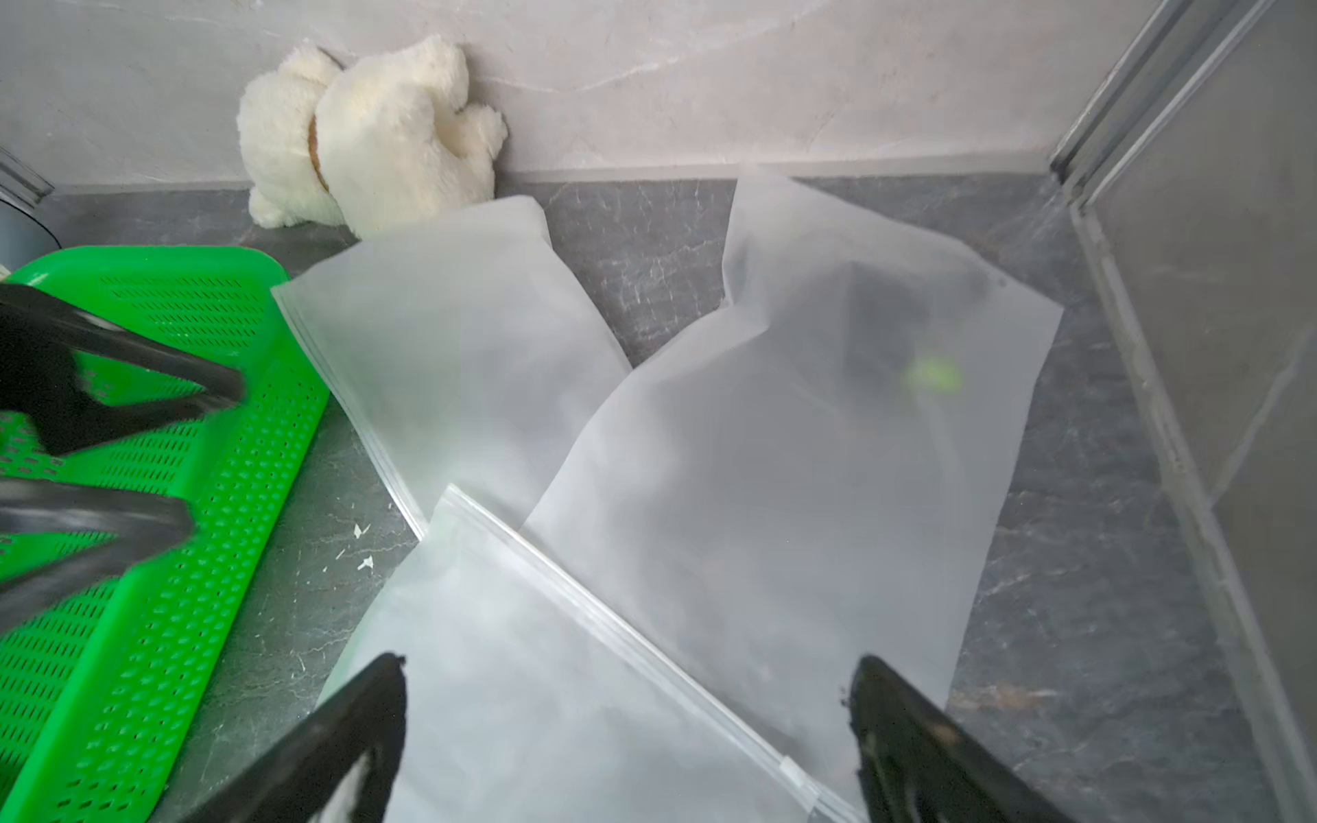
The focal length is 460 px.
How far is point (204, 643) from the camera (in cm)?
27.9
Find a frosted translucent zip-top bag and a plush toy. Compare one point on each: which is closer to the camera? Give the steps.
Frosted translucent zip-top bag: pixel (496, 749), depth ≈ 25.8 cm
Plush toy: pixel (368, 147), depth ≈ 33.3 cm
Depths: 25.8 < 33.3
Closer: frosted translucent zip-top bag
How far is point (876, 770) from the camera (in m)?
0.08
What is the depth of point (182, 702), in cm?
26.8
